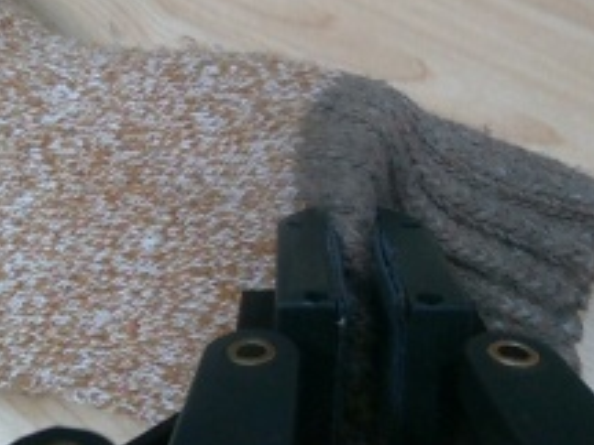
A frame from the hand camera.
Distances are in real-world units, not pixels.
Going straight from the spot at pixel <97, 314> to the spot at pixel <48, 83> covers 6.5 cm.
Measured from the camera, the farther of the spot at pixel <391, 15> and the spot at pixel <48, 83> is the spot at pixel <391, 15>.
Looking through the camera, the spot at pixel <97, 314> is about 14.3 cm away.
